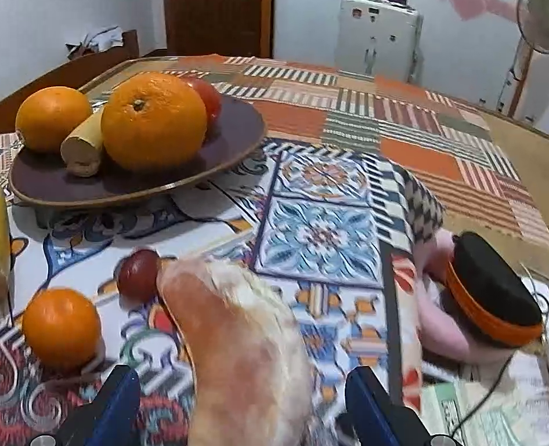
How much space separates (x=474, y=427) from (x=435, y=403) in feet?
0.163

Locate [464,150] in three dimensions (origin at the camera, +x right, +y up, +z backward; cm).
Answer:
(46.5, 19.4, -78.5)

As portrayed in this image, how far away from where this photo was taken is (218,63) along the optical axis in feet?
3.792

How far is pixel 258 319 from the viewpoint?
0.124 meters

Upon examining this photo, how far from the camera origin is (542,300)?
0.408m

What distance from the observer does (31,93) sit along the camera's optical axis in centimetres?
78.3

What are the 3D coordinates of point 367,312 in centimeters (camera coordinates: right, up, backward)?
(4.4, -4.0, -15.9)

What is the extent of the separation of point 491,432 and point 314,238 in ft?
0.905

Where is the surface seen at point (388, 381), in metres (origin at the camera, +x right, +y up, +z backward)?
(0.048, -0.062, -0.131)

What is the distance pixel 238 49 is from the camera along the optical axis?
8.272ft

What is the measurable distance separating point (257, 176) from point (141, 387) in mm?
162

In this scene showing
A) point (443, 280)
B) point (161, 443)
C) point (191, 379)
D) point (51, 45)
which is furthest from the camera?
point (51, 45)

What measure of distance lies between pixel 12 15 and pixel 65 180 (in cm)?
168.4

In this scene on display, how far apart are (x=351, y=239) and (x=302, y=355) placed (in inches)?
3.86

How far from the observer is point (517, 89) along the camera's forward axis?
1.504 meters

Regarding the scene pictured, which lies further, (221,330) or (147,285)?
(147,285)

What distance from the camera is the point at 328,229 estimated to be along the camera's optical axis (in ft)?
0.674

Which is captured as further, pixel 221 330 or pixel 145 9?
pixel 145 9

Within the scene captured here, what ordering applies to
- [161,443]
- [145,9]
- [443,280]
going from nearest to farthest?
[161,443] < [443,280] < [145,9]

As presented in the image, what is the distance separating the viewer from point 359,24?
1.452 meters

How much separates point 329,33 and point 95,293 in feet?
6.723

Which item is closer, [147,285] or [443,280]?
[147,285]

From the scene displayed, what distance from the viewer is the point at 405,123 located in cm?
85.4
